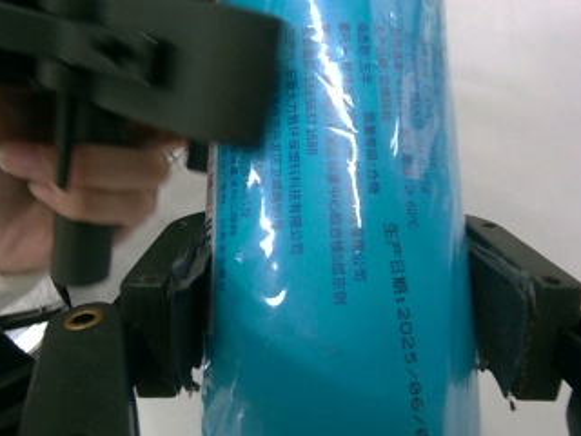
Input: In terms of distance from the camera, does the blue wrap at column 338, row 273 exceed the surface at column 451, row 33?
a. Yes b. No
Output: b.
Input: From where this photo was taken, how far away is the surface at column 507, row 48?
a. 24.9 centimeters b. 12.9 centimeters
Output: a.
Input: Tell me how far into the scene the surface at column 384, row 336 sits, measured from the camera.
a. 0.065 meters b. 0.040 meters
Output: a.
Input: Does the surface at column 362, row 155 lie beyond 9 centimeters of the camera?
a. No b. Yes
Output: a.
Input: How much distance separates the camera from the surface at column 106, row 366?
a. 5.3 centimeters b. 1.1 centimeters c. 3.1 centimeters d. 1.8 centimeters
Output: a.
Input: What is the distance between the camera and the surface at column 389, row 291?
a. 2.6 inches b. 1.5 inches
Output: a.
